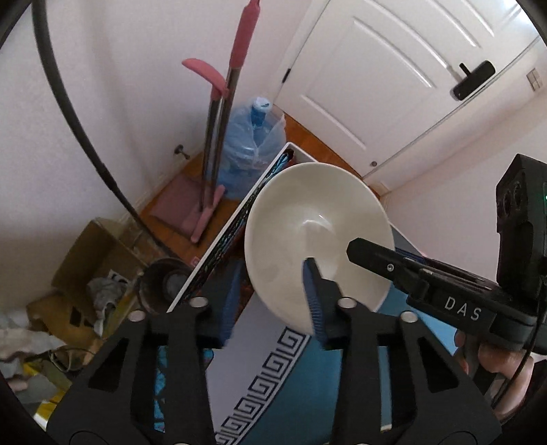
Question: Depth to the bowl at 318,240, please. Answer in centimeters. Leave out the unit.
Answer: 16.7

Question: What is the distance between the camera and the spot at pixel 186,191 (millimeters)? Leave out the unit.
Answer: 903

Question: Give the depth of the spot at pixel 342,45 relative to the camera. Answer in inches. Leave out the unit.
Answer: 26.9

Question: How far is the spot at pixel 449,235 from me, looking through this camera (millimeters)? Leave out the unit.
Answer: 593

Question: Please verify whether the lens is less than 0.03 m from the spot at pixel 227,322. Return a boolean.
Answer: false

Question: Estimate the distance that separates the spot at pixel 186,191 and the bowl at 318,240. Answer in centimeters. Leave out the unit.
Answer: 87.0

